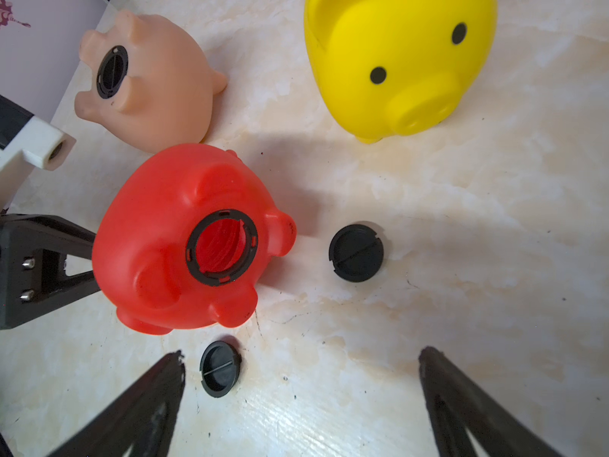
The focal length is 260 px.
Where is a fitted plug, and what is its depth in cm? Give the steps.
Pixel: (112, 71)
Opposite edges: (99, 95), (124, 48)
Span in pixels = √((124 - 99)² + (95 - 48)²) = 53 px
True span ≈ 4.3 cm
Depth = focal length · true span / span in pixels = 260 · 4.3 / 53 = 21.1 cm
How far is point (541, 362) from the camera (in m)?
0.129
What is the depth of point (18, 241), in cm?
16.9
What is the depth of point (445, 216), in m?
0.166
